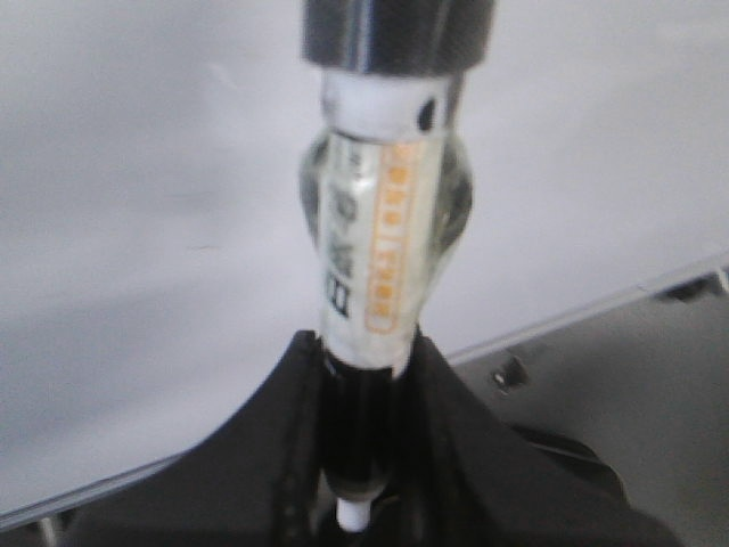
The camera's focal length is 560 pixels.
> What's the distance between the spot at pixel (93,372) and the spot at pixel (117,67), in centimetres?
Approx. 13 centimetres
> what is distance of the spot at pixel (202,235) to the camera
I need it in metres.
Approx. 0.20 metres
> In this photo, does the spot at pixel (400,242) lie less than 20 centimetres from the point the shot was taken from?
Yep
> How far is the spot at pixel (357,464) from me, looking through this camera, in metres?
Approx. 0.11 metres
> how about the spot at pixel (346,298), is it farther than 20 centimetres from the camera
Nope
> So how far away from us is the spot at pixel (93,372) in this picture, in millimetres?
Approx. 227 millimetres
